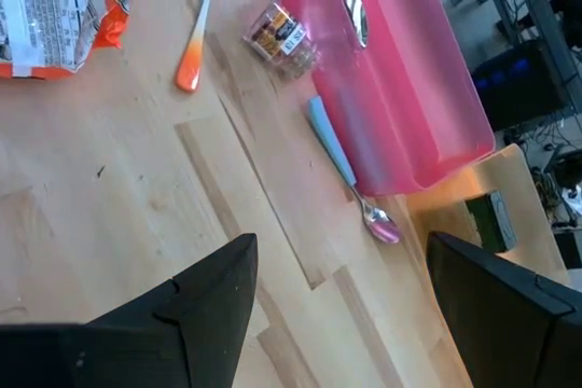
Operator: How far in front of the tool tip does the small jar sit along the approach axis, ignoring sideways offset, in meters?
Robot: Around 0.204 m forward.
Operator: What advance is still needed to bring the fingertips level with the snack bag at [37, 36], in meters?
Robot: About 0.095 m along the axis.
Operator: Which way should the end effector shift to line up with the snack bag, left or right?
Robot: Going by the photo, left.
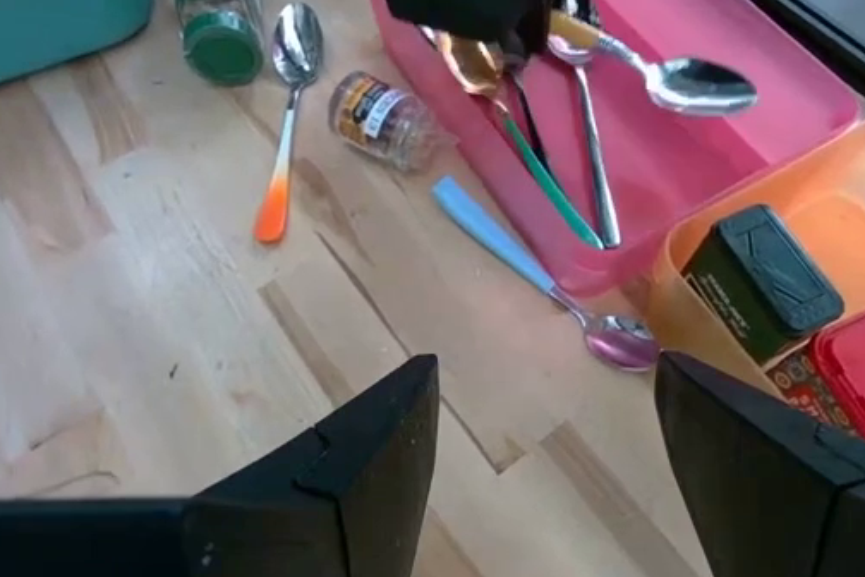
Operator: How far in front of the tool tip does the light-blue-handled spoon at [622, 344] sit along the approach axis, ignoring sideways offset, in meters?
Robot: Around 0.159 m forward.
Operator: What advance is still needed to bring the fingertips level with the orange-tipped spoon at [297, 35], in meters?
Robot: About 0.294 m along the axis.
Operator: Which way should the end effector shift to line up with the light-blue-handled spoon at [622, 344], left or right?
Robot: Going by the photo, right.
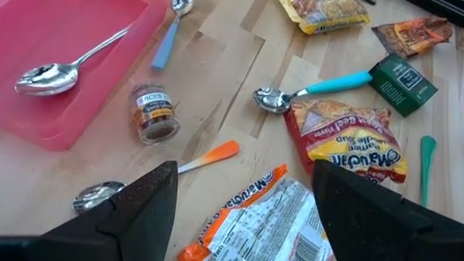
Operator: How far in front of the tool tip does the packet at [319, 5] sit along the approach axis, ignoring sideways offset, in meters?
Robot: Around 0.375 m forward.
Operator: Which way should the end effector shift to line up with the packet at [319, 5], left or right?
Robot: Going by the photo, right.
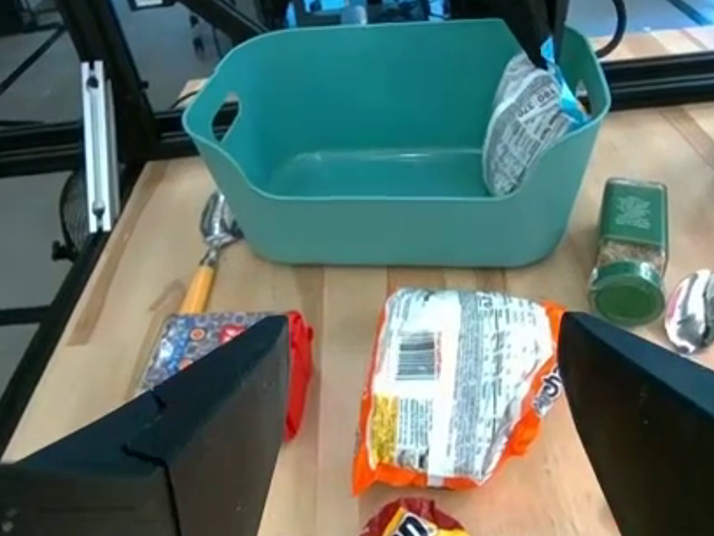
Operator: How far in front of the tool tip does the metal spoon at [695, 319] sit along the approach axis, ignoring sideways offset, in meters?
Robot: Around 0.208 m forward.
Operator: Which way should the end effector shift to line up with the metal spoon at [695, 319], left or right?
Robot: Going by the photo, right.
